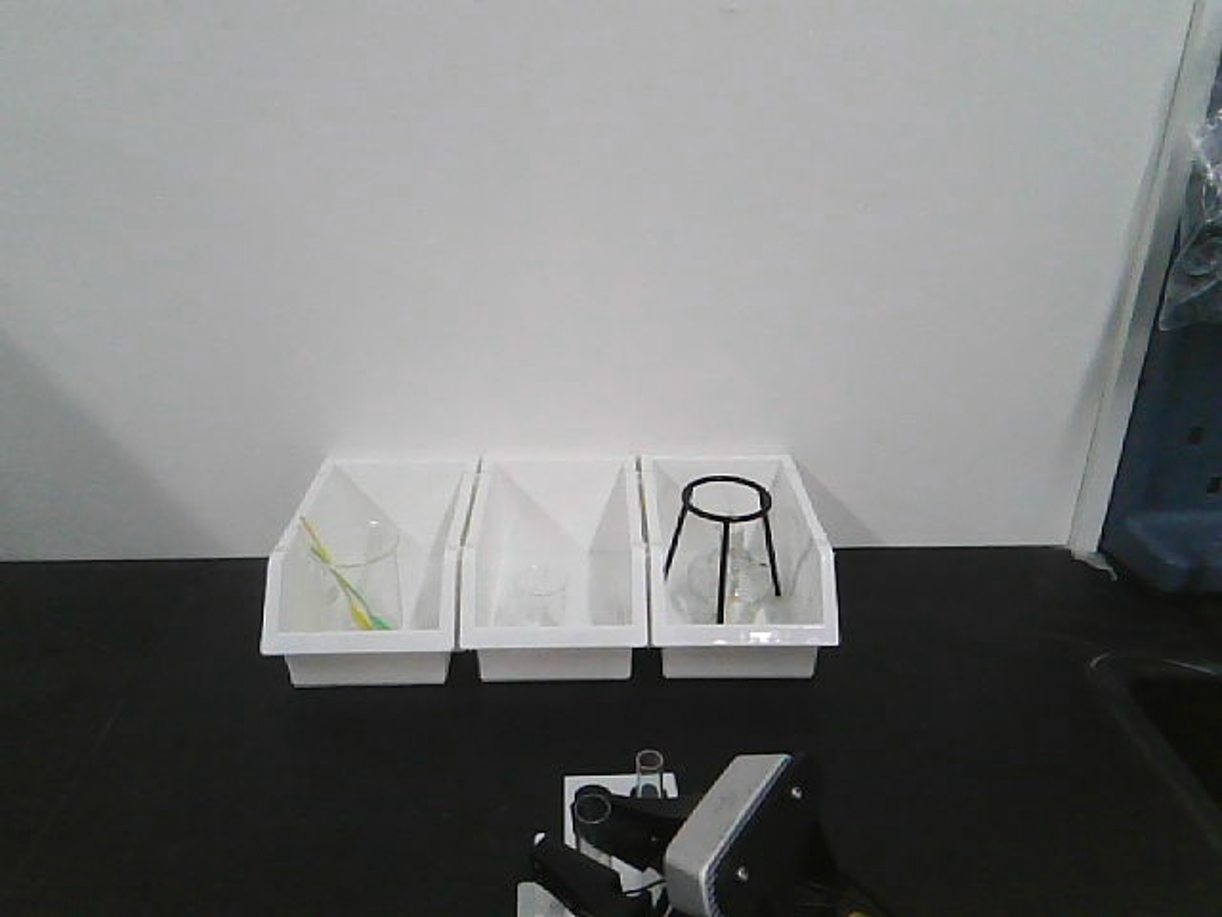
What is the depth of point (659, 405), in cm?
93.7
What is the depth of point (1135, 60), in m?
0.804
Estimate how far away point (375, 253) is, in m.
0.866
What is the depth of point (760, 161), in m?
0.841
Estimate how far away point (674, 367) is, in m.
0.921
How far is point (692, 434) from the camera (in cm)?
94.9
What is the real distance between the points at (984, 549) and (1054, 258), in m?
0.312
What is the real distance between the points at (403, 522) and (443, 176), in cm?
34.7
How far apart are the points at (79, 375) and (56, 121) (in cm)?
23.4
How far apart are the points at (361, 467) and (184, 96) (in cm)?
36.6
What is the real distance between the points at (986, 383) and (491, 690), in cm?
56.8
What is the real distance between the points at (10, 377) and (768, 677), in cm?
76.4
